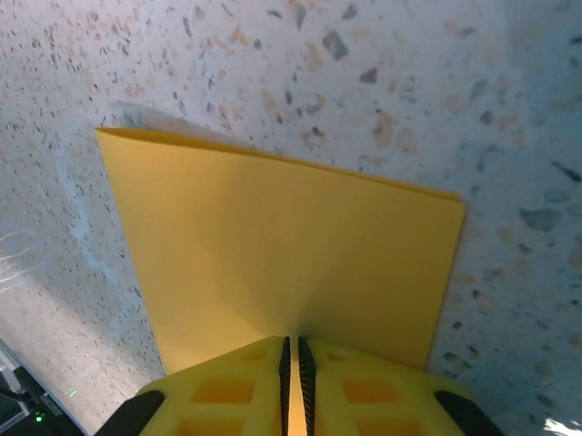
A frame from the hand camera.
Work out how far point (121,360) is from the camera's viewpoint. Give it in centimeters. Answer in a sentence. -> Along the camera's viewing axis, point (121,360) is 19.2 cm out.
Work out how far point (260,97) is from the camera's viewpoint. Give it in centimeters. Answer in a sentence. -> Along the camera's viewing axis, point (260,97) is 7.0 cm out.
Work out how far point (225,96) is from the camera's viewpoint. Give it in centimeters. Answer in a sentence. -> Along the camera's viewing axis, point (225,96) is 7.5 cm out.
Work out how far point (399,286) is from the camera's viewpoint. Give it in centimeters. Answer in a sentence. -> Along the camera's viewing axis, point (399,286) is 6.7 cm out.
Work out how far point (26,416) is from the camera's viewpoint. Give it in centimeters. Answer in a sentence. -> Along the camera's viewing axis, point (26,416) is 40.5 cm out.
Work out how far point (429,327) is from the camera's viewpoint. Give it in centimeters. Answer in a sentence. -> Along the camera's viewing axis, point (429,327) is 6.6 cm out.
